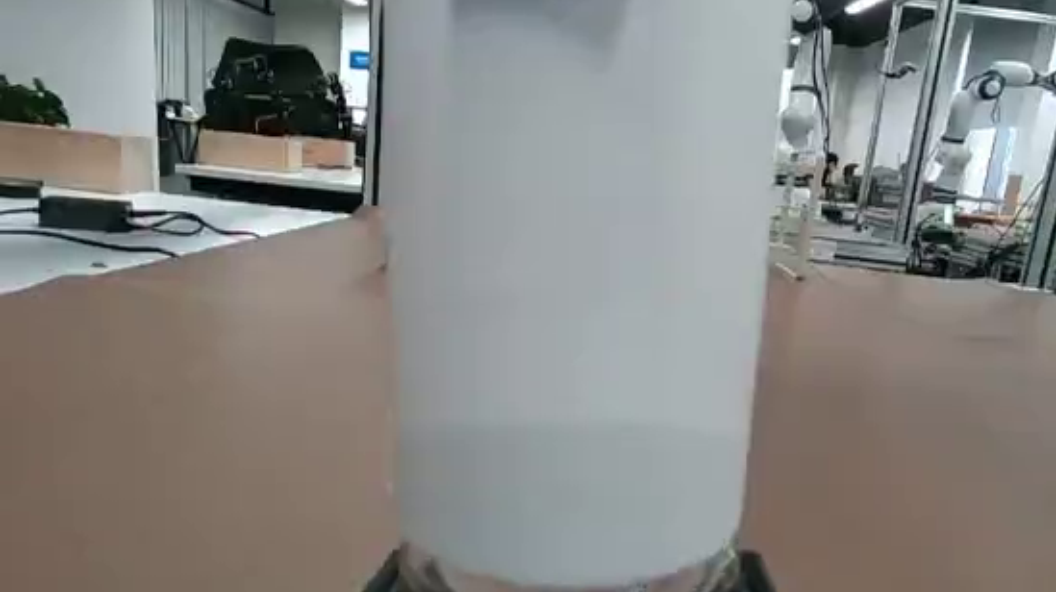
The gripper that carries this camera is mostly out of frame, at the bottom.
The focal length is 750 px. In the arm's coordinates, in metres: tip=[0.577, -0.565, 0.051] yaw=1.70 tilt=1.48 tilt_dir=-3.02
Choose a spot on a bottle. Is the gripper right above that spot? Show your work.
Bottle: pixel (579, 97)
Where the gripper would land: below the picture
Gap right in the picture ≈ -0.006 m
Gap up in the picture ≈ -0.039 m (measured parallel to the ground, though from here the point appears above the landing spot)
Picture right, in the arm's axes = (cos(yaw), sin(yaw)) = (cos(1.70), sin(1.70)) = (-0.129, 0.992)
Picture up, in the arm's axes = (-sin(yaw), cos(yaw)) = (-0.992, -0.129)
Move = gap right * picture right + gap up * picture up = -0.006 * (-0.129, 0.992) + (-0.039) * (-0.992, -0.129) = (0.039, -0.001) m
Goal = tip + move = (0.577, -0.565) + (0.039, -0.001) = (0.616, -0.566) m
Length of the move = sqrt(0.039^2 + (-0.001)^2) = 0.039 m
Lined up (within 0.02 m)? 0.039 >= 0.02, so no
